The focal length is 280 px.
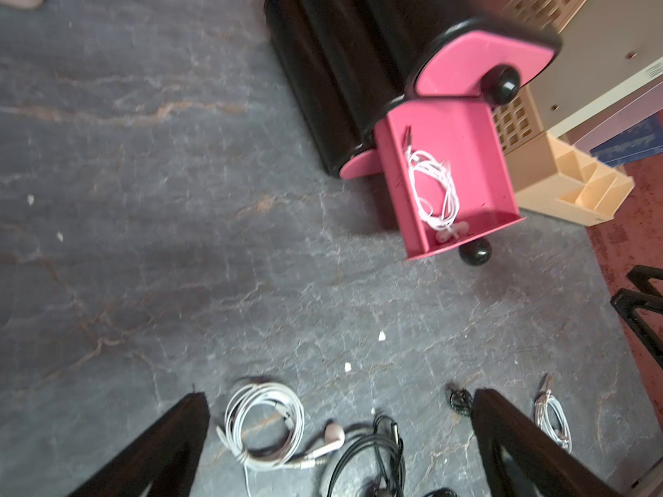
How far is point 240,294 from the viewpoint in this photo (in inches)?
9.22

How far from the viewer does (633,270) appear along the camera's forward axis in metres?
0.28

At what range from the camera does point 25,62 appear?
0.21m

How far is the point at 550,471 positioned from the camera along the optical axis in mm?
61

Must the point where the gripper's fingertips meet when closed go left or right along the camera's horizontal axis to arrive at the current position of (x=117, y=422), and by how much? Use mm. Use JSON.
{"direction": "left", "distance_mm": 136}

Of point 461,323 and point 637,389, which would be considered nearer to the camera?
point 461,323

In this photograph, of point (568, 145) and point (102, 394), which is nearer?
point (102, 394)

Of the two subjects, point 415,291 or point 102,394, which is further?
point 415,291

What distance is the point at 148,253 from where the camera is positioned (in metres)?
0.21

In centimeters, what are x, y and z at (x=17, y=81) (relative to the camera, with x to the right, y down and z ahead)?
(-22.7, -11.3, 20.9)

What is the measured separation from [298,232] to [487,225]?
212mm

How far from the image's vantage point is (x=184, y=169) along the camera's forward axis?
0.800 feet

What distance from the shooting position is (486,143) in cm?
32.2

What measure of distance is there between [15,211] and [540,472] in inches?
11.41

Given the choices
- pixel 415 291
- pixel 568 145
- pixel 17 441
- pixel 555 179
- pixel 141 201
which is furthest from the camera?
pixel 568 145

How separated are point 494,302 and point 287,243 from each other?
302 mm

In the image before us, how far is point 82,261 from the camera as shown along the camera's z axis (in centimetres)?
19.4

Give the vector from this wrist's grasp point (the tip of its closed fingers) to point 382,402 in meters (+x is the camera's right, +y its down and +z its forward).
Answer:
(0.044, 0.086, 0.166)

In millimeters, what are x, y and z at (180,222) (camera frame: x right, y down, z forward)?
(-121, -20, 230)

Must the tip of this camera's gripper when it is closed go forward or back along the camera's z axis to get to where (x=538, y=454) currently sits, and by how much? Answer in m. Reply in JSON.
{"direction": "back", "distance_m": 0.031}

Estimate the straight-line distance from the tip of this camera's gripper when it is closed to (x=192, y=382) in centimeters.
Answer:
15.2

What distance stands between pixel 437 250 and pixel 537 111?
14.58 inches

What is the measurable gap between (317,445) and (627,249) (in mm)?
764

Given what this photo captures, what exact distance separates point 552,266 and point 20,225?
2.193 feet

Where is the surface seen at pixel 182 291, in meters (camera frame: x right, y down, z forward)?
(-0.112, 0.030, 0.216)

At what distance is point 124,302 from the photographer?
0.20m

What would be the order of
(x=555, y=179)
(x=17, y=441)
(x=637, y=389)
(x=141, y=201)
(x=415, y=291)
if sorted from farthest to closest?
1. (x=637, y=389)
2. (x=555, y=179)
3. (x=415, y=291)
4. (x=141, y=201)
5. (x=17, y=441)
